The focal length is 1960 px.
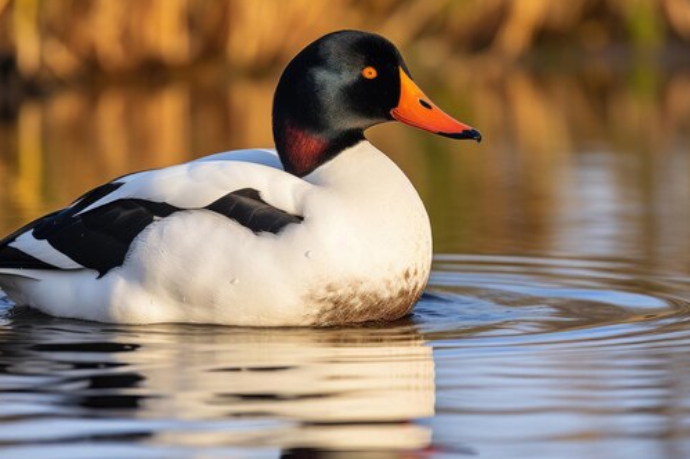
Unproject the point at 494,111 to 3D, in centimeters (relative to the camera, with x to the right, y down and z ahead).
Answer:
(124, -99, 1635)

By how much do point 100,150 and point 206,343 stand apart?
7.34 meters

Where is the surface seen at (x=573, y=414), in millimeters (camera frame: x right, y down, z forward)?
(555, 449, 4773)

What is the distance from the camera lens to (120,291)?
6227 mm

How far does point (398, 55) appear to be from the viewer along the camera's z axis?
21.7 feet

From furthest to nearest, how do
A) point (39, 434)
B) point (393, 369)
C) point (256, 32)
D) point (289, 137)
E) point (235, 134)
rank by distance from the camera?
point (256, 32) → point (235, 134) → point (289, 137) → point (393, 369) → point (39, 434)

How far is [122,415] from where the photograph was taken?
4733 mm

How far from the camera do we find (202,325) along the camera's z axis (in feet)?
20.3

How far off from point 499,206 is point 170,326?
159 inches

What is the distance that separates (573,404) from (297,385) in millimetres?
744

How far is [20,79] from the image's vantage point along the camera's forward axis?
17542mm

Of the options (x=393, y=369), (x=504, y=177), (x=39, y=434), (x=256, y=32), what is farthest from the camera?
(x=256, y=32)

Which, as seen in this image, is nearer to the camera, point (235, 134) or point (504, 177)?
point (504, 177)

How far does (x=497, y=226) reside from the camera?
9.10m

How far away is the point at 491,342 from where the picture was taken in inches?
233

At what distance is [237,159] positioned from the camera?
662cm

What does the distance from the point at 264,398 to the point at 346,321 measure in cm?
132

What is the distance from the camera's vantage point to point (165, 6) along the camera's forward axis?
17955 mm

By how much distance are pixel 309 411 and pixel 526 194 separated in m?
5.97

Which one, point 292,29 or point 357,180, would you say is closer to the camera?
point 357,180

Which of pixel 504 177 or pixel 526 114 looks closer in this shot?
pixel 504 177

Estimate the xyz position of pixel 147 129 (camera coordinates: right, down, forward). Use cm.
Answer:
(-148, -75, 1460)

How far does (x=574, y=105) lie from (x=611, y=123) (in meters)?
1.87
